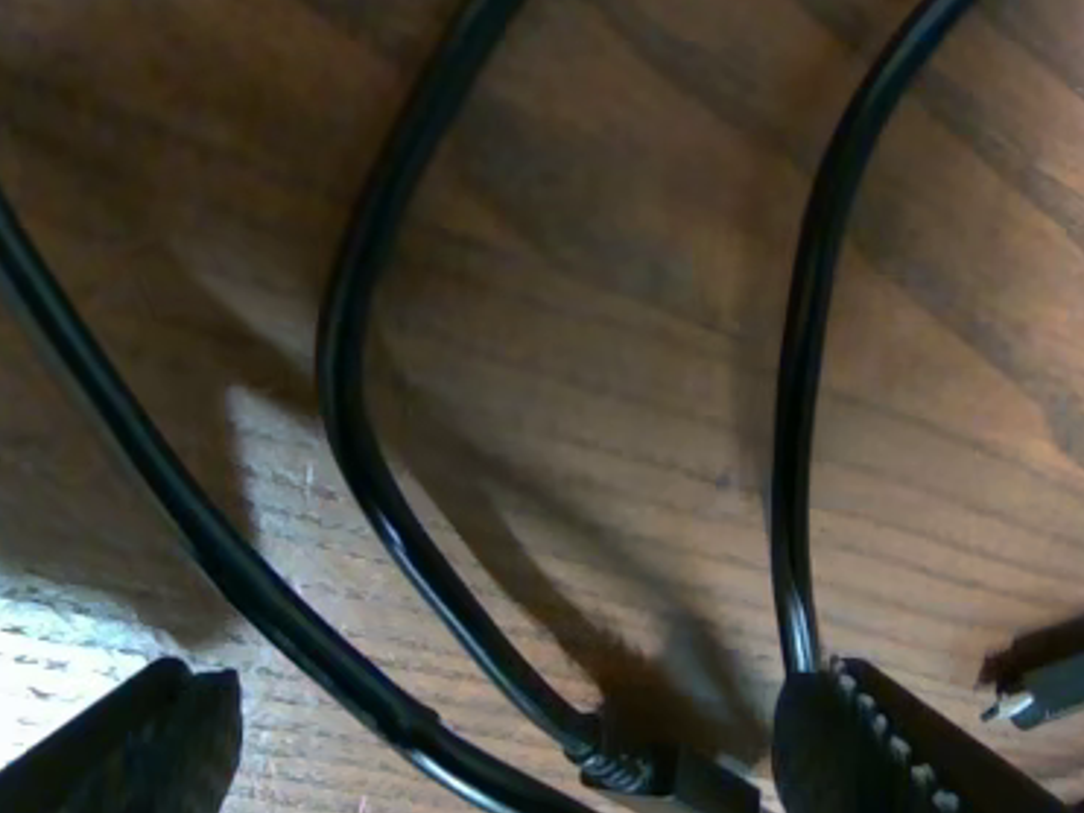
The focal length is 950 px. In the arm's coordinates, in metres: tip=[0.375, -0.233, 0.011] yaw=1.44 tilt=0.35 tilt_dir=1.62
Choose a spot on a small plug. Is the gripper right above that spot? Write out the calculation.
Small plug: pixel (1053, 688)
Going straight down, the gripper lands at: (462, 633)
Error right in the image: about 0.095 m
Error up in the image: about -0.031 m
Image right, in the arm's axes = (cos(yaw), sin(yaw)) = (cos(1.44), sin(1.44)) = (0.130, 0.991)
Image up, in the arm's axes = (-sin(yaw), cos(yaw)) = (-0.991, 0.130)
Move = error right * image right + error up * image up = 0.095 * (0.130, 0.991) + (-0.031) * (-0.991, 0.130) = (0.043, 0.090) m
Goal = tip + move = (0.375, -0.233) + (0.043, 0.090) = (0.418, -0.143) m
Length of the move = sqrt(0.043^2 + 0.090^2) = 0.100 m
Lined up (within 0.02 m)? 0.100 >= 0.02, so no
